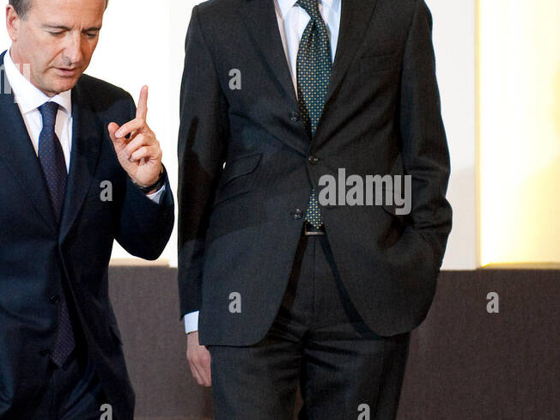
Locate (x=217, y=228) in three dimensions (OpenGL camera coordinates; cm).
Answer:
(-13, -4, -258)

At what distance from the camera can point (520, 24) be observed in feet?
15.4

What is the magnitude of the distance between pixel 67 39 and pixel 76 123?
192 millimetres

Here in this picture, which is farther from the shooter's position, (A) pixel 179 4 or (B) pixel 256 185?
(A) pixel 179 4

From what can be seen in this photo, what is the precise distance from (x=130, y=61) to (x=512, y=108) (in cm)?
154

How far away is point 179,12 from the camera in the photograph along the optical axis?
4472 millimetres

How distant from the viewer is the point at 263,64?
8.33 ft

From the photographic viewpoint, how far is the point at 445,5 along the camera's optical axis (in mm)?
4358

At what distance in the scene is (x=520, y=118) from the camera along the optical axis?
4675 mm

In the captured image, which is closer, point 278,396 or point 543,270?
point 278,396

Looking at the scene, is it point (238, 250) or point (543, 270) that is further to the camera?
point (543, 270)

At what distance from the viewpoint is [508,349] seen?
431 cm

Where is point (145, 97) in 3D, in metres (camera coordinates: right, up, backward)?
(-0.26, 0.22, -2.40)

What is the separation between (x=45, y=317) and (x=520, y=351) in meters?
2.33

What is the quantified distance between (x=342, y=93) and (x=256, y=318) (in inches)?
19.8

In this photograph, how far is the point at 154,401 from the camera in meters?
4.50

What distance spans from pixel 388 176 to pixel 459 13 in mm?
1950

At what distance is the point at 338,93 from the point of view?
8.29 ft

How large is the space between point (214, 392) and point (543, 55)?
8.53 ft

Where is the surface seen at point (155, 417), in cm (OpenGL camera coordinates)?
(-46, -77, -449)

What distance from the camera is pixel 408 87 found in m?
2.59
